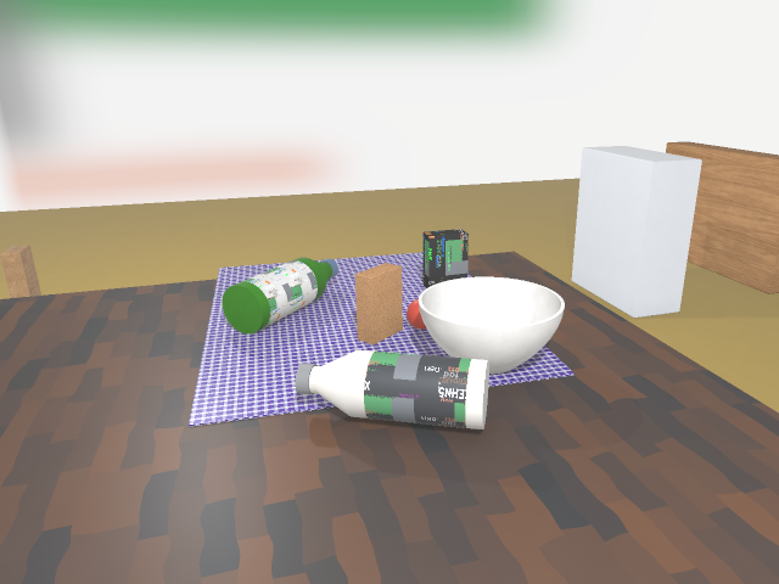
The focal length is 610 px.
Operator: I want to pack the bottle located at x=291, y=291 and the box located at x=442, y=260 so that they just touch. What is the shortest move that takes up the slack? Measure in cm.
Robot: 12.9 cm
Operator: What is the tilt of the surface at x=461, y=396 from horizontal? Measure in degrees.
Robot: 66°
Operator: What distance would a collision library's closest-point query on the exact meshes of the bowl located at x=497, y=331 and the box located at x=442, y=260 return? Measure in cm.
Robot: 16.3 cm
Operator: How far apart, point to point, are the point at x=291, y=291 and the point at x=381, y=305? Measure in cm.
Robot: 13.8 cm
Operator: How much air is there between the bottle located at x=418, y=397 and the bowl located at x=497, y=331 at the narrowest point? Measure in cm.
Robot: 3.2 cm
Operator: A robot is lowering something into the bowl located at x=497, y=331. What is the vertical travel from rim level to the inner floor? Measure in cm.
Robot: 6.7 cm
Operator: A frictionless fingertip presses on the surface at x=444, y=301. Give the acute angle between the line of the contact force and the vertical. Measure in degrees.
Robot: 69°
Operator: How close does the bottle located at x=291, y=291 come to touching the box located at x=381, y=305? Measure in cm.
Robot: 10.8 cm
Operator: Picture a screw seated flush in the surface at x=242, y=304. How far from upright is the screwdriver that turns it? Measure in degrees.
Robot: 90°
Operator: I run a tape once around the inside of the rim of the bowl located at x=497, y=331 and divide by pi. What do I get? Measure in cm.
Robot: 15.3 cm
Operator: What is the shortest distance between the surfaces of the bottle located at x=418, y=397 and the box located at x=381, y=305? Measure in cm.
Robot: 12.3 cm
